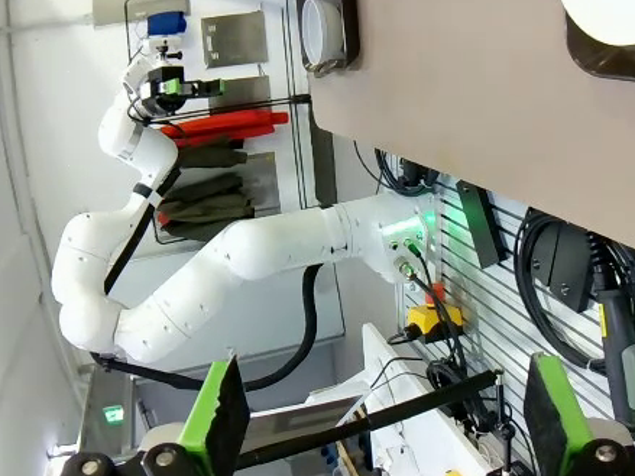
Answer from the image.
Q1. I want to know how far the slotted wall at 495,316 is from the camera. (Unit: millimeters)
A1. About 818 millimeters.

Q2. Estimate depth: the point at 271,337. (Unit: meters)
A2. The point at 271,337 sits about 4.92 meters away.

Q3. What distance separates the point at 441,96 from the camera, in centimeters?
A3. The camera is 57 centimeters from the point at 441,96.

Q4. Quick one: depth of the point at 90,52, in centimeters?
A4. Roughly 387 centimeters.

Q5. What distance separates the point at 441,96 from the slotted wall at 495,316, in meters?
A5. Looks like 0.41 meters.

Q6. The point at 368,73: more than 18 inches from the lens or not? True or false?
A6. True.

